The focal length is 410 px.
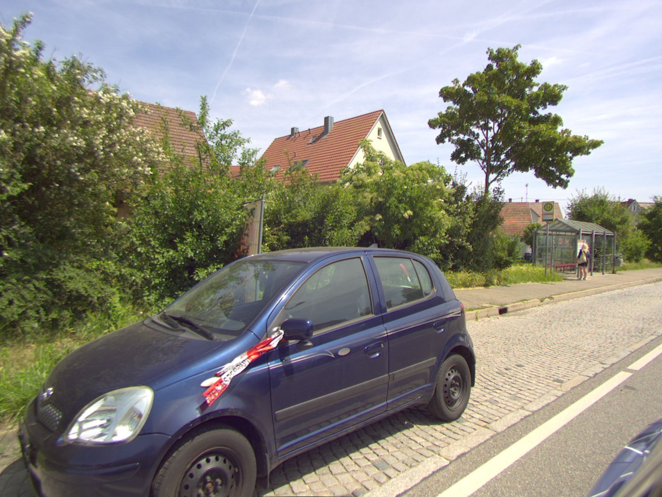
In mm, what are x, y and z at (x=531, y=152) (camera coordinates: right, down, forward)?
(6409, -2981, 13559)

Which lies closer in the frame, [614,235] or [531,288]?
[531,288]

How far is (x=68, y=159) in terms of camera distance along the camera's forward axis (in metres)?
4.40

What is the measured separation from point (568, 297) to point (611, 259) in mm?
15241

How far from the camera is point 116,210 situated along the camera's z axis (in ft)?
27.0

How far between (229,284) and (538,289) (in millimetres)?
13049

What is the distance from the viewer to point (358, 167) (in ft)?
42.1

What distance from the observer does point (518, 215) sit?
208ft

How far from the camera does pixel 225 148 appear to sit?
6.70m

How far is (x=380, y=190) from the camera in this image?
10.9 metres

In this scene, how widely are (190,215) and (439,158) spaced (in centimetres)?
1107

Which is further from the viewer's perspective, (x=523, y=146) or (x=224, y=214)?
(x=523, y=146)

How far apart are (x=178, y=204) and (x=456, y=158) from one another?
12.0 meters

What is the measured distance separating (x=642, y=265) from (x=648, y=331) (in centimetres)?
2613

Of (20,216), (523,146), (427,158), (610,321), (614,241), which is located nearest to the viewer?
(20,216)

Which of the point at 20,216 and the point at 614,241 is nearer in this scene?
the point at 20,216

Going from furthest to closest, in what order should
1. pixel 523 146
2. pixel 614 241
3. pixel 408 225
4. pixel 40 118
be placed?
pixel 614 241 > pixel 523 146 > pixel 408 225 > pixel 40 118

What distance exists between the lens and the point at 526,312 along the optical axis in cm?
1042

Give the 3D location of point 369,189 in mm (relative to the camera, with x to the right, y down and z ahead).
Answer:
(1115, -1674, 12216)

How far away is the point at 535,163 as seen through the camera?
1505 centimetres

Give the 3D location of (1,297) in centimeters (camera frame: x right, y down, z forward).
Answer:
(-339, 49, 403)

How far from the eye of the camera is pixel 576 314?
9965mm

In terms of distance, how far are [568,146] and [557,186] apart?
1.86m
